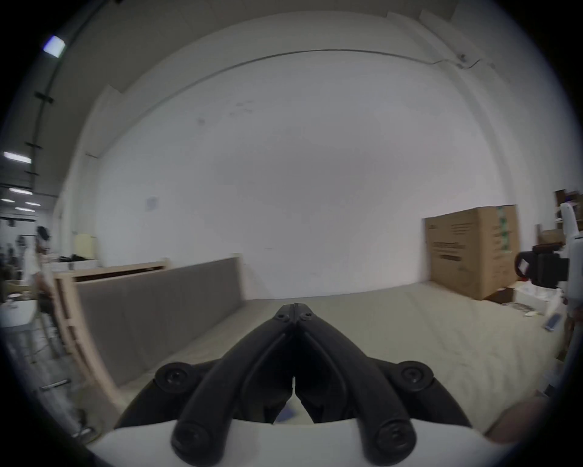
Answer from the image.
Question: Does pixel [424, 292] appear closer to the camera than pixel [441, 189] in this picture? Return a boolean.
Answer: true

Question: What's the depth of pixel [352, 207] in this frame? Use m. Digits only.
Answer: 1.2

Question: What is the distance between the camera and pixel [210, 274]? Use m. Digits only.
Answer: 0.9

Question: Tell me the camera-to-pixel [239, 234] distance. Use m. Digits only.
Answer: 1.4

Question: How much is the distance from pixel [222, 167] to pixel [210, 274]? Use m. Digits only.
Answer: 1.0

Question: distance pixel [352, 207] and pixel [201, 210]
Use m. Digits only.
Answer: 1.3

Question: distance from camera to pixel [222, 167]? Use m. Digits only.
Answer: 1.4

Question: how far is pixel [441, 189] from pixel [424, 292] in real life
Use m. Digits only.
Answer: 0.9

